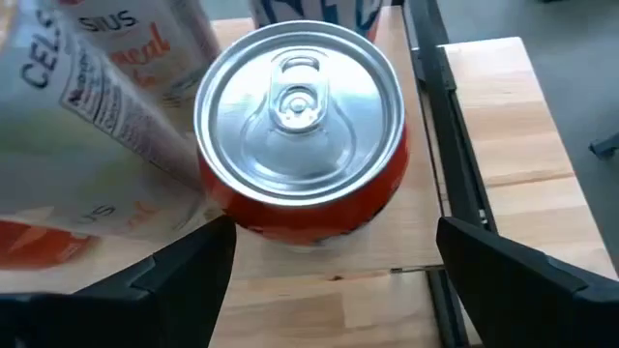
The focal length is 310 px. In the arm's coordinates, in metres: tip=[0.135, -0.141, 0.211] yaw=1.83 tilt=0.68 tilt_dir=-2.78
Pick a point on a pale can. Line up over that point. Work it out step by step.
Pale can: at (100, 179)
Going straight down, the gripper lands at: (345, 227)
Gap right in the picture ≈ -0.069 m
Gap up in the picture ≈ 0.010 m
Picture right, in the arm's axes = (cos(yaw), sin(yaw)) = (cos(1.83), sin(1.83)) = (-0.256, 0.967)
Picture up, in the arm's axes = (-sin(yaw), cos(yaw)) = (-0.967, -0.256)
Move = gap right · picture right + gap up · picture up = -0.069 · (-0.256, 0.967) + 0.010 · (-0.967, -0.256) = (0.008, -0.069) m
New position = tip + move = (0.135, -0.141) + (0.008, -0.069) = (0.143, -0.210) m
Distance to move = √(0.008² + (-0.069)²) = 0.069 m
Lined up to begin with (within 0.02 m)? 0.069 ≥ 0.02, so no
